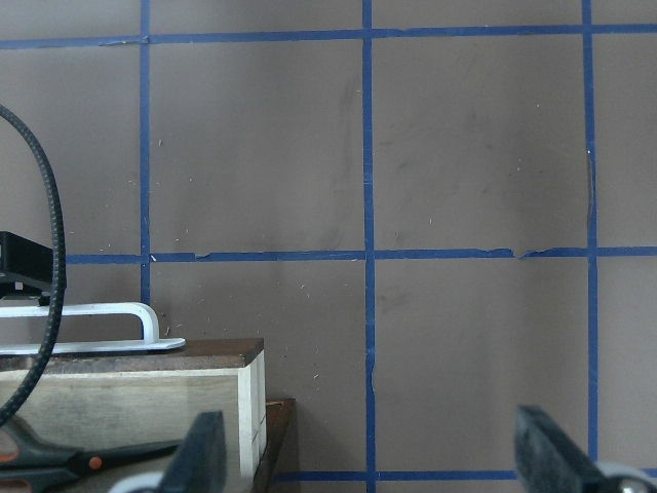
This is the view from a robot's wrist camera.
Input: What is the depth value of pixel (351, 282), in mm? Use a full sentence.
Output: The distance from the camera to pixel (351, 282) is 515 millimeters.
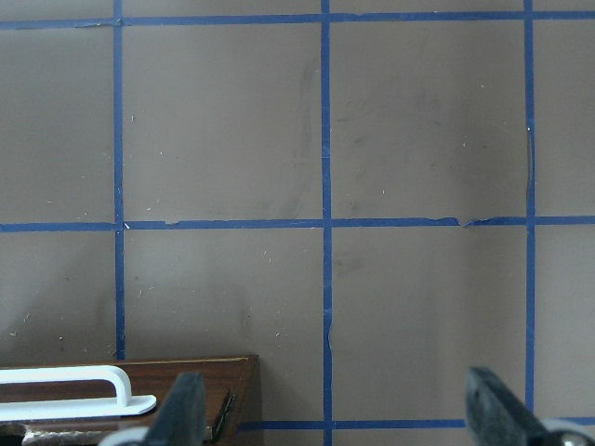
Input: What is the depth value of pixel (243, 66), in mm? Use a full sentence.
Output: The distance from the camera to pixel (243, 66) is 502 millimeters.
